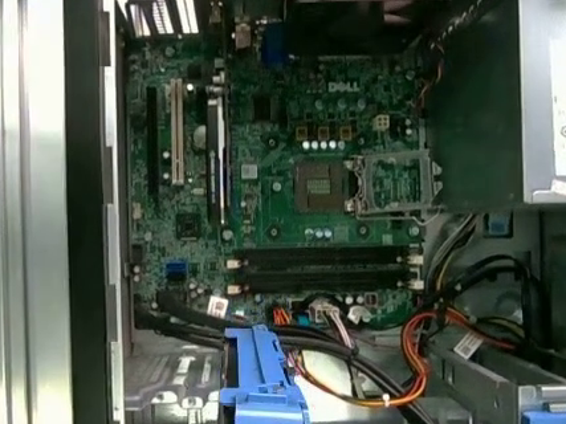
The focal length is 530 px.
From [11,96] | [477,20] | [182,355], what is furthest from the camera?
[11,96]

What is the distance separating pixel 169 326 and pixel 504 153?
0.251 metres

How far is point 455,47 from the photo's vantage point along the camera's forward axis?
15.98 inches

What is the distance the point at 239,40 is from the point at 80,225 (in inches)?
8.64

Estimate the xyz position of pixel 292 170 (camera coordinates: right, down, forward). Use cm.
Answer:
(0.7, -3.4, 44.5)

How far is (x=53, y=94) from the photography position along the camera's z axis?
44.4 cm

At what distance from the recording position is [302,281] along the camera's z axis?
436 mm

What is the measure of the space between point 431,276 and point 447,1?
8.56 inches

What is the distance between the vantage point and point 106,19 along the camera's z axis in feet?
0.941

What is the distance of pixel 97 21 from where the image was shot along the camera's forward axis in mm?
283

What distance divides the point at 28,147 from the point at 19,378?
20.2 centimetres

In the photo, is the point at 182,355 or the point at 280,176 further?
the point at 280,176

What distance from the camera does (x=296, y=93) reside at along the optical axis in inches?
17.69

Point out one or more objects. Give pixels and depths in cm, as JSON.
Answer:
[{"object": "green board", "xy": [297, 196], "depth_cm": 44.2}]

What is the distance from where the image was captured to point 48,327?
43.4 cm

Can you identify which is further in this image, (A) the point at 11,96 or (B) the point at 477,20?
(A) the point at 11,96

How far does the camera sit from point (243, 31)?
42.1 centimetres

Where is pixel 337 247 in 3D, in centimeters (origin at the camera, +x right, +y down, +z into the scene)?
(4.4, 3.0, 44.1)
